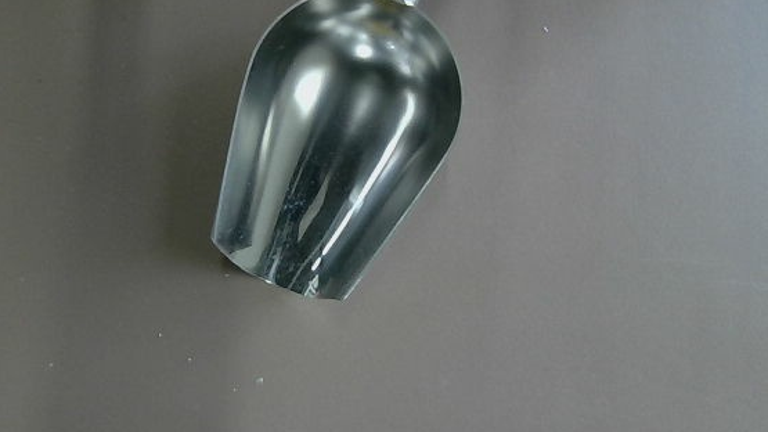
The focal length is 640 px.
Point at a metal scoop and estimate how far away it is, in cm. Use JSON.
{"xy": [339, 165], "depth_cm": 29.7}
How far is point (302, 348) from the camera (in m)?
0.320
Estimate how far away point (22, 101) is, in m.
0.314
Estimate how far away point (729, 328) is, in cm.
33.2
